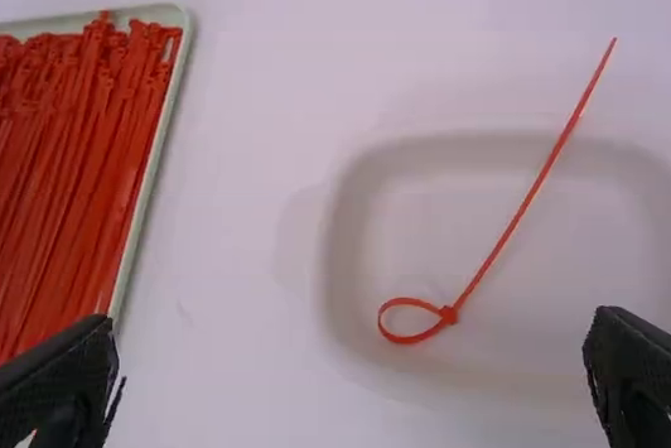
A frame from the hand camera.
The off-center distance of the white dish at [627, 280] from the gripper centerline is 14 centimetres to the right.
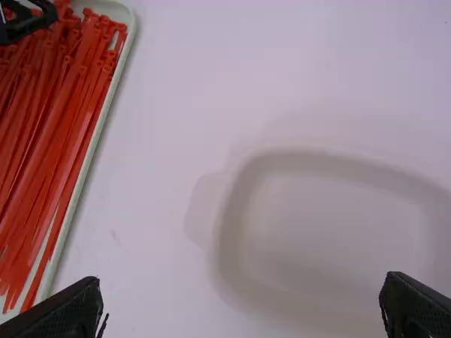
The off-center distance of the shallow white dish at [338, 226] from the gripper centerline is 8 centimetres to the right.
